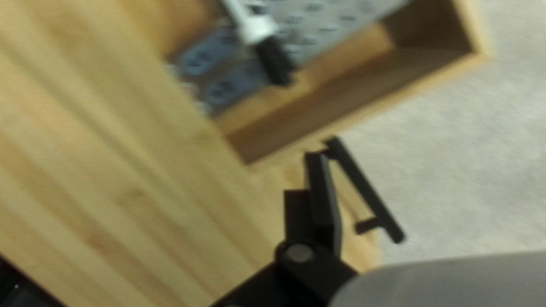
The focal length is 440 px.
Operator: Find which of the point at (90, 99) and the point at (324, 271) lies farther from the camera.
(A) the point at (324, 271) (B) the point at (90, 99)
Robot: B
Operator: Quick one: the point at (349, 98) or the black drawer handle at (368, 192), which is farther out from the camera?
(A) the point at (349, 98) (B) the black drawer handle at (368, 192)
Robot: B
Operator: What distance is the pulled-out drawer at (474, 50) from the camera at?
(A) 10.4 cm (B) 39.4 cm (C) 20.3 cm
Robot: C
Operator: How far back from the point at (243, 304) is the point at (541, 144) along the optical axis?
(A) 28.4 cm (B) 50.1 cm (C) 88.3 cm (D) 16.1 cm
Robot: A
Operator: Let me know the depth of the point at (137, 123).
(A) 23.7 cm (B) 15.6 cm
Robot: A
Operator: How far is the pulled-out drawer at (474, 50) located from the point at (349, 98)?
(A) 3.2 cm (B) 6.9 cm (C) 32.7 cm (D) 15.1 cm
Robot: B
Operator: How far is the point at (324, 271) located from the black drawer handle at (368, 192)?
(A) 71.0 cm (B) 123.3 cm (C) 40.9 cm (D) 23.5 cm
Robot: D
